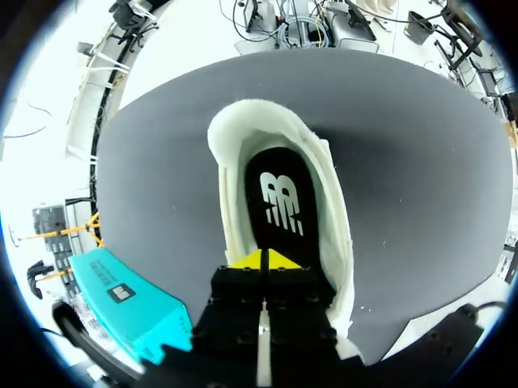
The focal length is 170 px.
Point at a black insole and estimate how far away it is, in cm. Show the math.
Pixel: (281, 202)
Edges: (253, 232), (316, 219)
Size in the image = √((316 − 253)² + (232 − 219)²) = 64 px
Physical size ≈ 5.4 cm
Distance = focal length × physical size / size in the image = 170 × 5.4 / 64 = 14.3 cm
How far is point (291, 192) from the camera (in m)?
0.134
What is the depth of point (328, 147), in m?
0.163
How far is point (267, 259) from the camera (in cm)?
9.9
